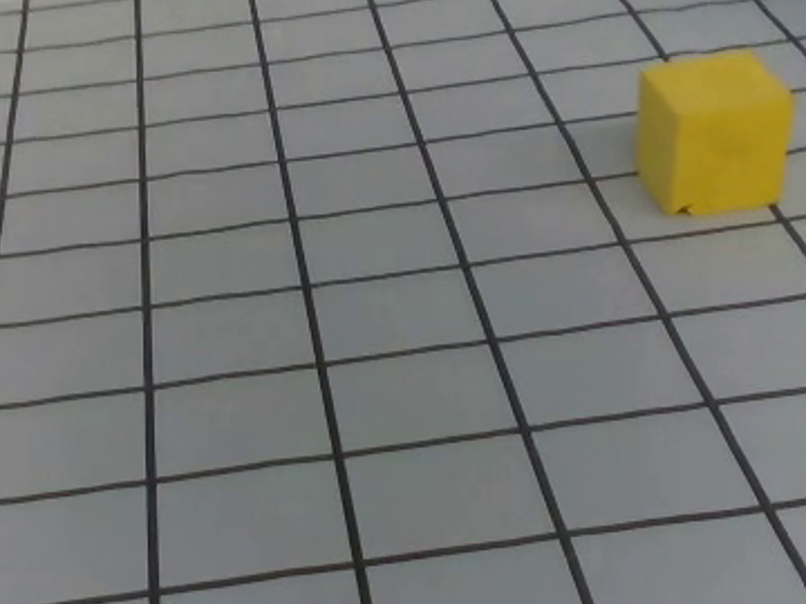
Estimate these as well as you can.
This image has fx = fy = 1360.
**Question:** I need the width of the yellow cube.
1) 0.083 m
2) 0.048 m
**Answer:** 2

